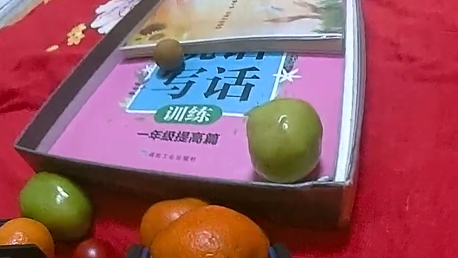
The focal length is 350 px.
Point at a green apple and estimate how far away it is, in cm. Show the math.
Pixel: (284, 131)
Endpoints: (247, 140), (321, 140)
Size in pixels = 321 - 247 = 74 px
Real size ≈ 3.6 cm
Distance = focal length × real size / size in pixels = 350 × 3.6 / 74 = 17.0 cm
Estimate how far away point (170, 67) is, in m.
0.276
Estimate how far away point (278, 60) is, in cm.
25.7
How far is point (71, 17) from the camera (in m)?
0.440
